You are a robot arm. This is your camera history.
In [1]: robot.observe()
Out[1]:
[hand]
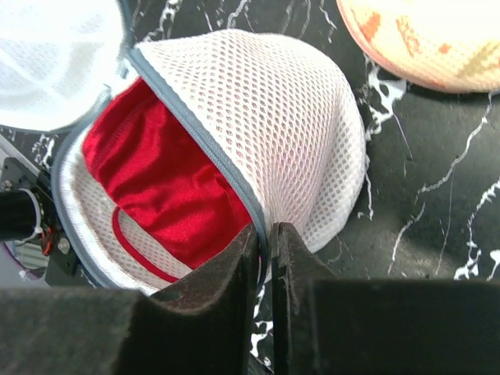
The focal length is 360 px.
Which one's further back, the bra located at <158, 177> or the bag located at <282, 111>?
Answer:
the bra
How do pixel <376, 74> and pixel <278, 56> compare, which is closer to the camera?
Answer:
pixel <278, 56>
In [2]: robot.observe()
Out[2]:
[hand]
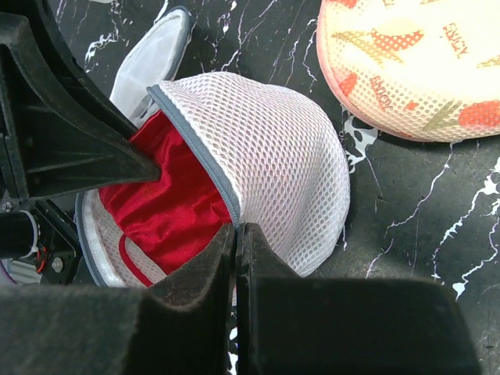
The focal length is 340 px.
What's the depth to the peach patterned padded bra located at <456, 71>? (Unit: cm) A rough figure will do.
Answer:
18cm
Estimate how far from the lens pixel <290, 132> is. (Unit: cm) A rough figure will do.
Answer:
19cm
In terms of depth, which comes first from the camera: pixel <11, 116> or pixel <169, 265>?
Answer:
pixel <11, 116>
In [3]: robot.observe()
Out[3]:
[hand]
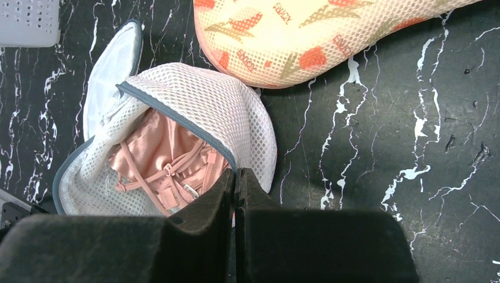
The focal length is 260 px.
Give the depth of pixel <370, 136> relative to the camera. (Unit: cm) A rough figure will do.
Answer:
22cm
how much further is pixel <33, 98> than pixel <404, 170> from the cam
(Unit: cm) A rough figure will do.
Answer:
21cm
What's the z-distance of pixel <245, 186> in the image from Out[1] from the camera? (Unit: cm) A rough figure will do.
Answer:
13cm
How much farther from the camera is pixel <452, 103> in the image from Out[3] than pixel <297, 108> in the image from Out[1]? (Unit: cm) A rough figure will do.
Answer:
3cm
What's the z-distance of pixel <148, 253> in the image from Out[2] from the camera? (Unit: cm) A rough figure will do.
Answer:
23cm
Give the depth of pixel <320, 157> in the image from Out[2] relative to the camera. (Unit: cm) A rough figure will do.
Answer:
21cm
